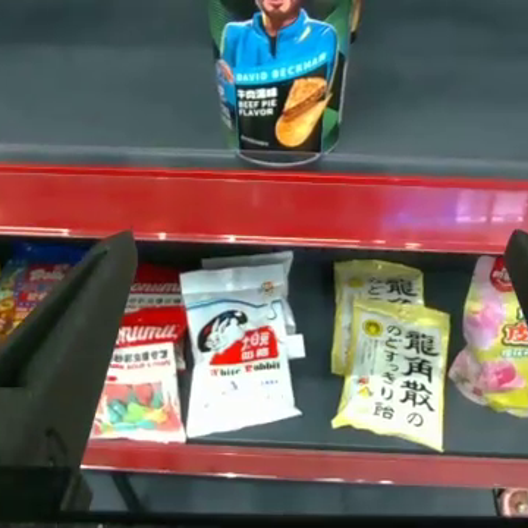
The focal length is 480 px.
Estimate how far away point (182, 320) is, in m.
0.64
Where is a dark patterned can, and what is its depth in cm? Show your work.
Pixel: (277, 74)
Edge pixels: (217, 83), (345, 83)
Size in the image = 345 - 217 = 128 px
Physical size ≈ 6.1 cm
Depth = focal length × physical size / size in the image = 480 × 6.1 / 128 = 22.9 cm
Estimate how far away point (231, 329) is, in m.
0.63
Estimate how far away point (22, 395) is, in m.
0.08
